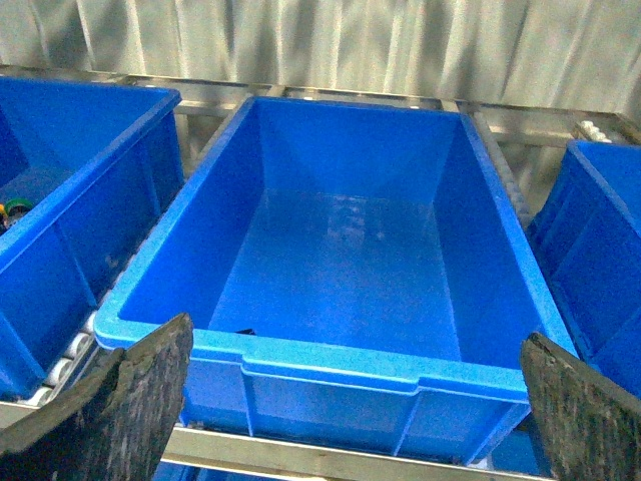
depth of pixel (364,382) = 27 cm.
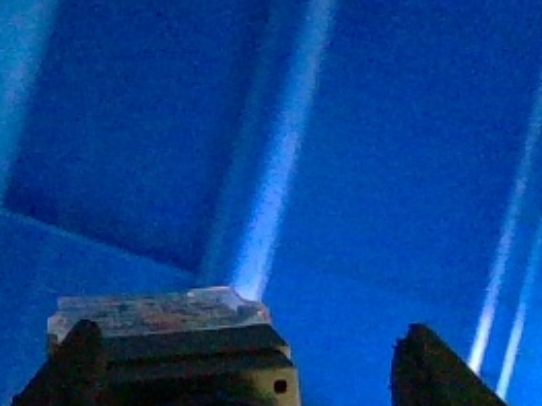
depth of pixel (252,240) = 27 cm.
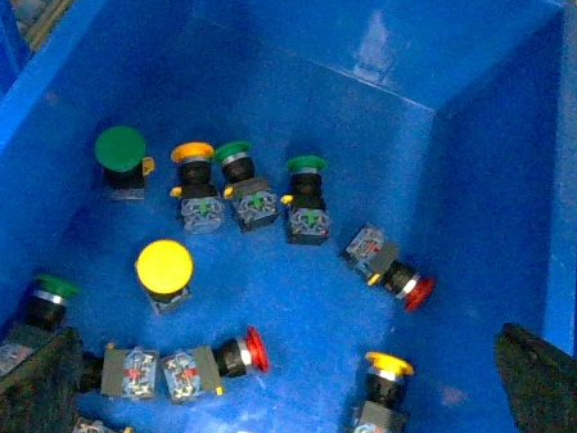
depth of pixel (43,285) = 35 cm.
